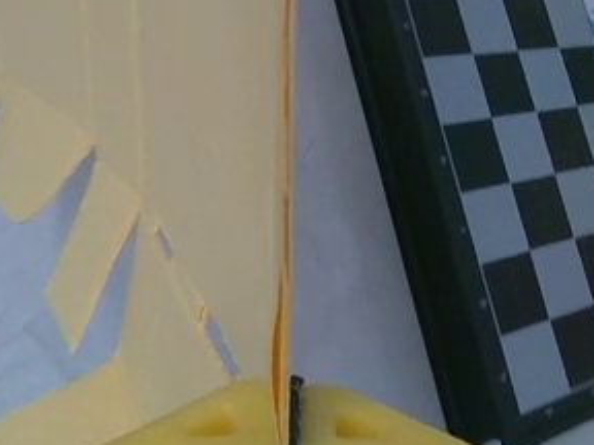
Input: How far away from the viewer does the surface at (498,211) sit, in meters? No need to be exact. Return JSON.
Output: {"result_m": 0.46}
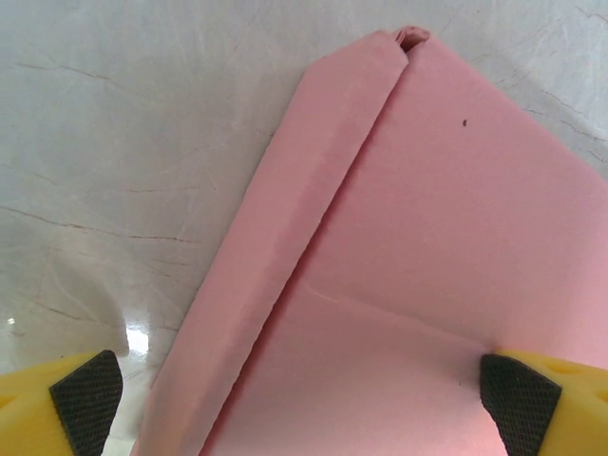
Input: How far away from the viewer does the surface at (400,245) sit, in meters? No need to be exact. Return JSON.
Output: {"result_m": 0.08}
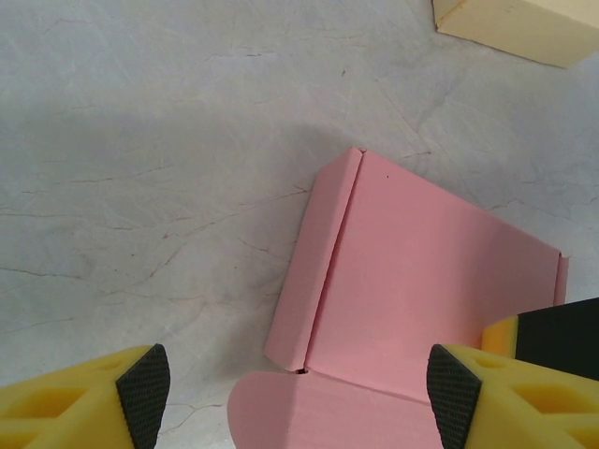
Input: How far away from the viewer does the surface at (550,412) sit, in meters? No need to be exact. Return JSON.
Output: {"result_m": 0.07}
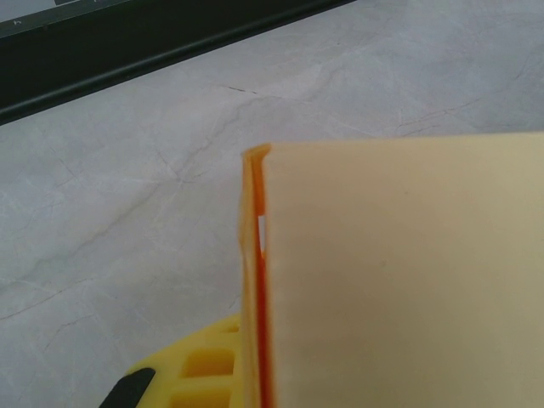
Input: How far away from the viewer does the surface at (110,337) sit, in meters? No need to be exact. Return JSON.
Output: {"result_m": 0.13}
